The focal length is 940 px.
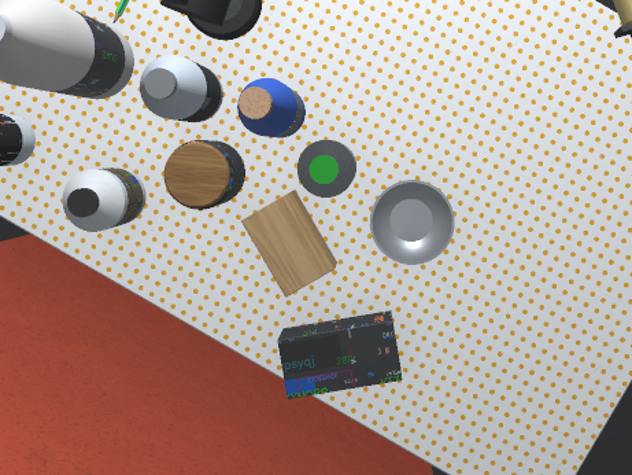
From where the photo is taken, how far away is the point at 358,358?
41.36 inches

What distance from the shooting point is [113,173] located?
1.036m

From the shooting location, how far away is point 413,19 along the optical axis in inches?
42.47

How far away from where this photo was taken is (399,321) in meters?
1.114

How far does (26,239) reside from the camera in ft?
6.039

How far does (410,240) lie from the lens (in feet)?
3.607

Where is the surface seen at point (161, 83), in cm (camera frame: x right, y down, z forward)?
(-15.2, -15.2, 92.4)

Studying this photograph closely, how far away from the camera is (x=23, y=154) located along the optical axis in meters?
1.099

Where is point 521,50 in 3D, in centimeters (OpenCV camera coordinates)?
(24.0, -21.8, 107.4)

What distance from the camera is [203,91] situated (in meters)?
0.977

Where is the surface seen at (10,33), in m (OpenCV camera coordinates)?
(-0.261, -0.174, 0.809)

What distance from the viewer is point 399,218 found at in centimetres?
109.8
